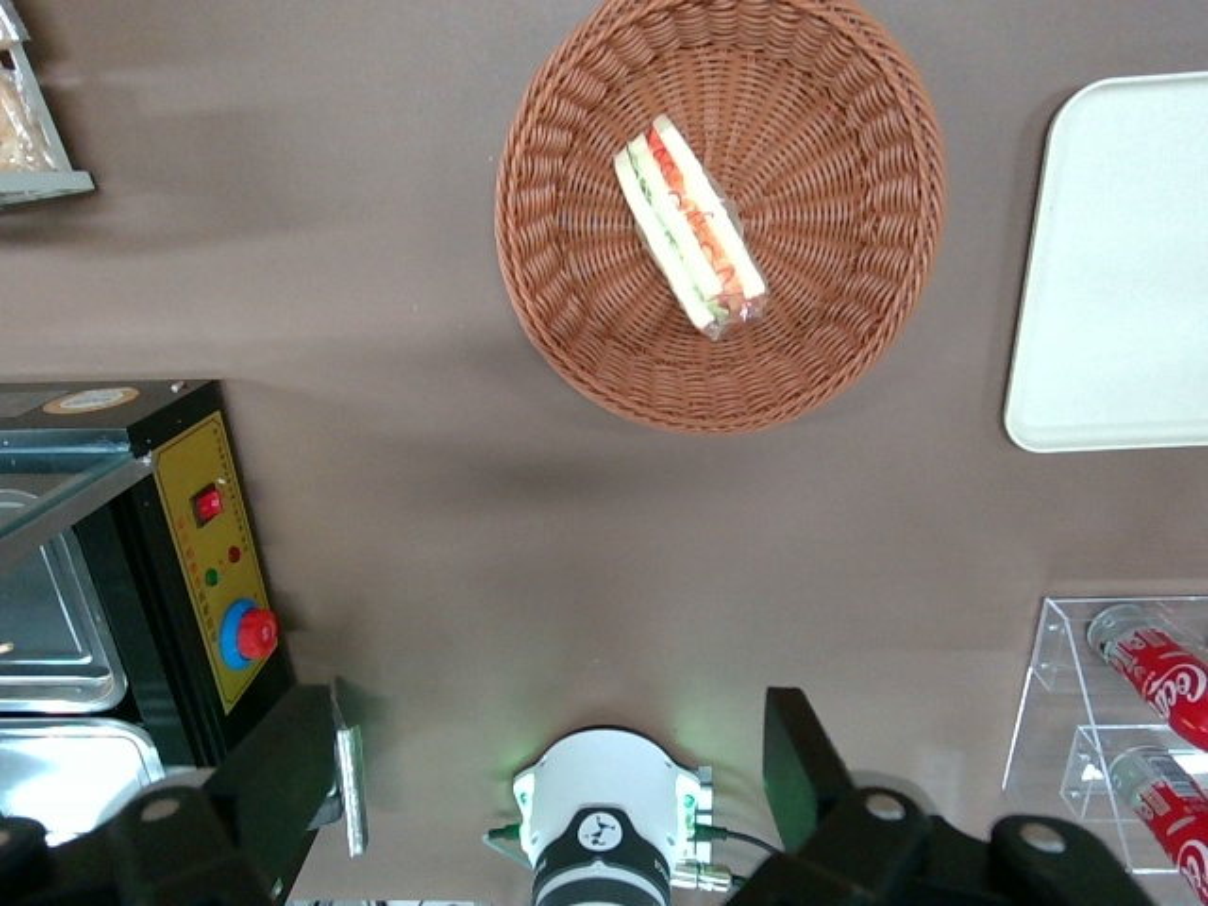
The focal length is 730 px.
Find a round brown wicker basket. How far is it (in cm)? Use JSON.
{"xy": [567, 284], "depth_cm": 53.5}
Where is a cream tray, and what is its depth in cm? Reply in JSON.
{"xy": [1114, 265], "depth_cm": 53.0}
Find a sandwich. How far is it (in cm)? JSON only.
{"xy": [691, 227], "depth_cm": 44.4}
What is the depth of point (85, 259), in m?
0.56
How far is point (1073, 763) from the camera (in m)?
0.71
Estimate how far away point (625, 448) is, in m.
0.60
